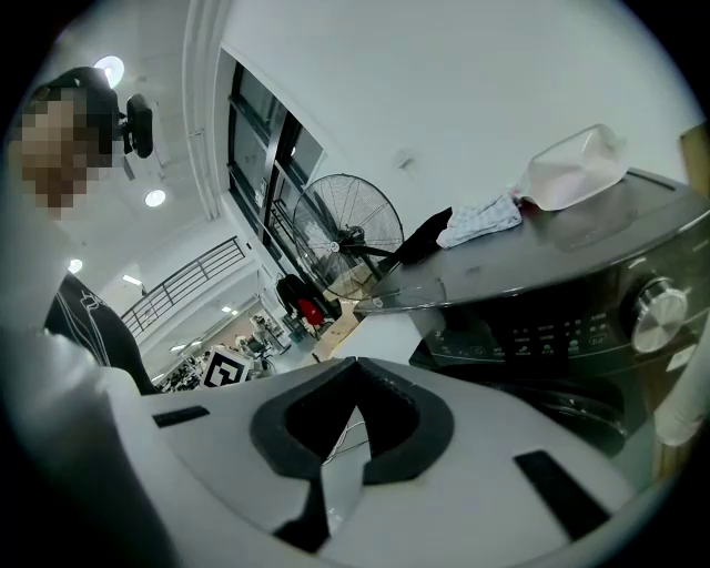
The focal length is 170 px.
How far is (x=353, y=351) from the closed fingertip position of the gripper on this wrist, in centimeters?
24.2

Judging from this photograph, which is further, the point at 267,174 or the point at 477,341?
the point at 267,174

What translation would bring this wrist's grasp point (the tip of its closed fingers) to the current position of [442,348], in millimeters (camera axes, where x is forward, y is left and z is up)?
(120, -135, -53)

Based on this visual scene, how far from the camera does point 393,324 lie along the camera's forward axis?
0.31 metres

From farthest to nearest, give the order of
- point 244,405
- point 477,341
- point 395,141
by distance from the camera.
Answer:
1. point 395,141
2. point 477,341
3. point 244,405

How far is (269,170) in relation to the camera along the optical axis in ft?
6.81

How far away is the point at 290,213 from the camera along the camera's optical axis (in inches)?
104.72

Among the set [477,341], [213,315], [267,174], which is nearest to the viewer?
[477,341]

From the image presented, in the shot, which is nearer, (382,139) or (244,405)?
(244,405)

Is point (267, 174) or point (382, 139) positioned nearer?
point (382, 139)

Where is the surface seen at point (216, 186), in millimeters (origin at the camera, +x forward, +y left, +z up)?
(3729, 4156, 2726)

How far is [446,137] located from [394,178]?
0.37 meters

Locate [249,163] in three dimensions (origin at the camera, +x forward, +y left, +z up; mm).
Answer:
(2771, 2290, 2442)

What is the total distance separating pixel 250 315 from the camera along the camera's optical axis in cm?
511.7

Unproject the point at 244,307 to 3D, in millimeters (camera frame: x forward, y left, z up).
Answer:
(5010, 3806, -983)

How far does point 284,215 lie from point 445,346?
9.948ft

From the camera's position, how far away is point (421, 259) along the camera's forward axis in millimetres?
419

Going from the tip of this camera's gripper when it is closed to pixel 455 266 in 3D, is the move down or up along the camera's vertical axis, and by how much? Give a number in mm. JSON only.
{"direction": "up", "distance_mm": 73}

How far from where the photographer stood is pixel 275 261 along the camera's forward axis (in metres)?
4.35

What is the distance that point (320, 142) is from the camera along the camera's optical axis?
3.377ft

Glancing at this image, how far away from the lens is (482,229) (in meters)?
0.26

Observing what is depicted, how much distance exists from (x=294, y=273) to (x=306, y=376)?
3.97 m

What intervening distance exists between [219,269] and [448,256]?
20.699 ft

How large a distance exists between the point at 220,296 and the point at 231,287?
19.10 inches

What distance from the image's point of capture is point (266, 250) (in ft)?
14.16

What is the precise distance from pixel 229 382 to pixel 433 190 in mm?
1054

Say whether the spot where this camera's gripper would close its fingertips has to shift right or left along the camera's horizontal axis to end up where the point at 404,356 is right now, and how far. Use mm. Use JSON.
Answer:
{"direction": "right", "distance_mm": 80}
